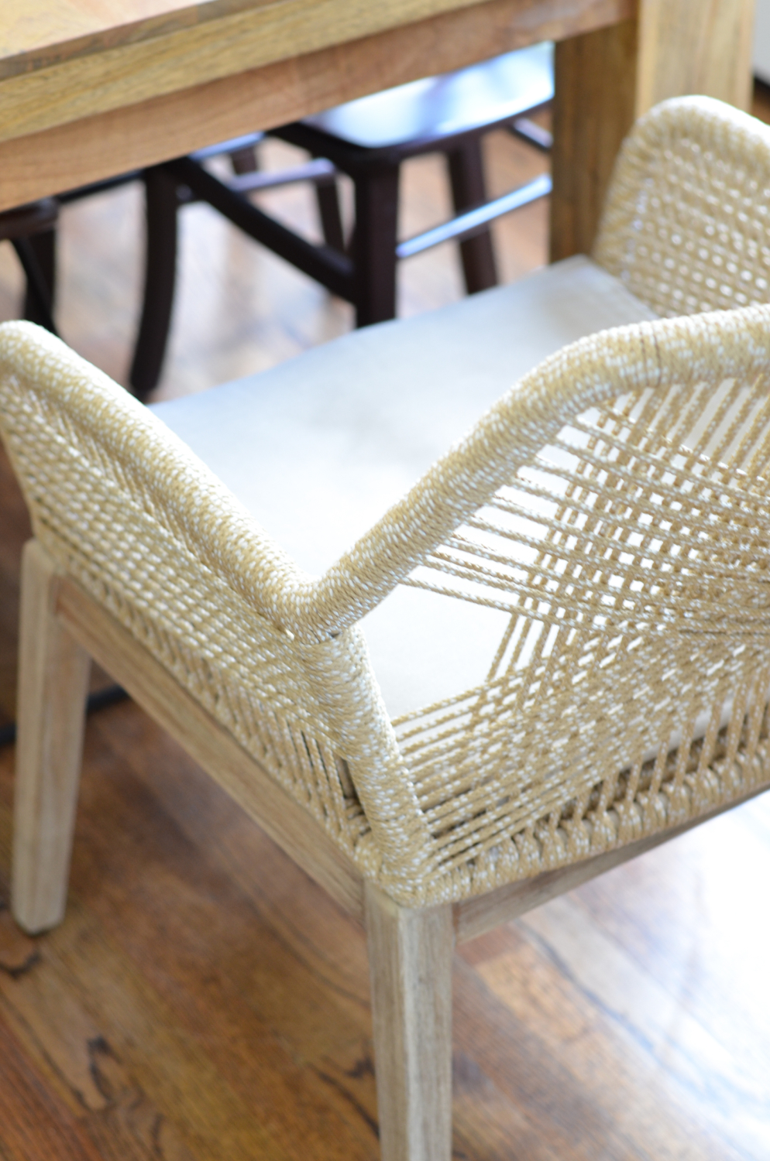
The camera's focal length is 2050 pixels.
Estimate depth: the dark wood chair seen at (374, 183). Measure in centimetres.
199.3
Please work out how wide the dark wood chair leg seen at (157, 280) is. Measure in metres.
0.032
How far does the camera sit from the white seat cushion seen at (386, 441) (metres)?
1.592
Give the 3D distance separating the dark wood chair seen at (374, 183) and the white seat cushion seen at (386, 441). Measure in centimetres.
48.9
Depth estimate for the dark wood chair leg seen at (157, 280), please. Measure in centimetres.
235.4
